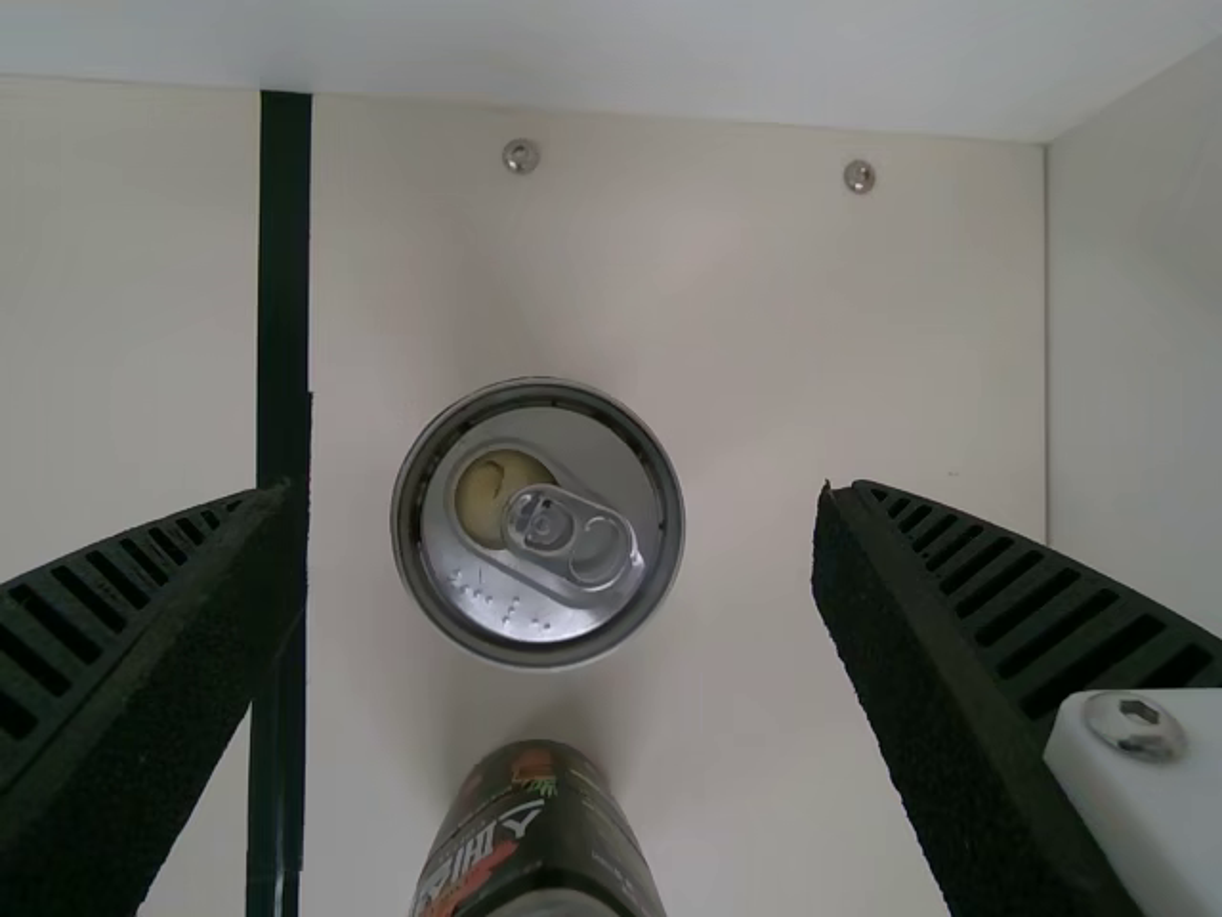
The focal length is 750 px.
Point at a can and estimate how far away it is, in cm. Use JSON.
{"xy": [537, 505], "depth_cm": 14.0}
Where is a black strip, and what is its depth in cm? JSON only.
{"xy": [277, 715], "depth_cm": 27.7}
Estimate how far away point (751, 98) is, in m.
0.287
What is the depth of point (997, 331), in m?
0.316
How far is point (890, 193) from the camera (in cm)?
31.2
